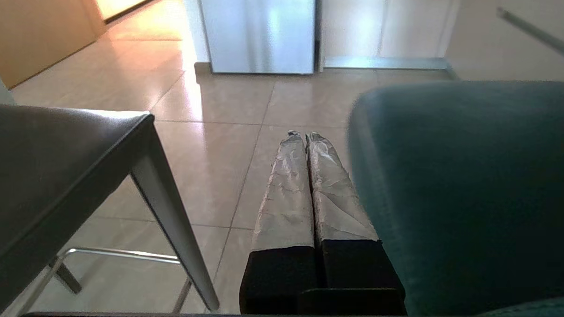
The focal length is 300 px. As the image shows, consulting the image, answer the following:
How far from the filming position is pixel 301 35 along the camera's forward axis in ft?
5.828

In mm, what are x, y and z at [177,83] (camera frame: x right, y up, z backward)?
(-659, 477, -1903)

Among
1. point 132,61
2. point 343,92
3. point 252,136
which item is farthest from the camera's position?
point 132,61

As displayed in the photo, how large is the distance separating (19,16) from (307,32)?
2.094 meters

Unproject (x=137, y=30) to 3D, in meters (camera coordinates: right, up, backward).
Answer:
(-1.329, 1.176, -2.738)

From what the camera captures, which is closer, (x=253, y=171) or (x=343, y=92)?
(x=253, y=171)

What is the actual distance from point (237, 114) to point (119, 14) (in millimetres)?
2523

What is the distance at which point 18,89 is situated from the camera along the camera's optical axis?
191.5 centimetres

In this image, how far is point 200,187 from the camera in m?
1.162

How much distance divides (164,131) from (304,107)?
0.737 m

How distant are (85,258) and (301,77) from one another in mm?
1519

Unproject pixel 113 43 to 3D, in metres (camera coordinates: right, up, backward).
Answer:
(-1.450, 0.994, -2.552)

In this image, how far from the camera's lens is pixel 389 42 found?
179.8 cm

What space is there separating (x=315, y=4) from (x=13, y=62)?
7.025 ft

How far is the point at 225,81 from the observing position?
6.289 ft

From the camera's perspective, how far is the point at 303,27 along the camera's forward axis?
5.733 ft

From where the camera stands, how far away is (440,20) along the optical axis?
1713 millimetres

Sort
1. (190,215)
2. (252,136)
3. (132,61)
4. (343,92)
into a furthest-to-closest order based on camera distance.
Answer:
(132,61), (343,92), (252,136), (190,215)

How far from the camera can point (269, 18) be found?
172.2cm

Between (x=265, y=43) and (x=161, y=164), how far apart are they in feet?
5.119

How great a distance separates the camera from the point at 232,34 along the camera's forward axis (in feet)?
5.863

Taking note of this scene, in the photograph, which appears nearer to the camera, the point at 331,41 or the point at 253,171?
the point at 253,171
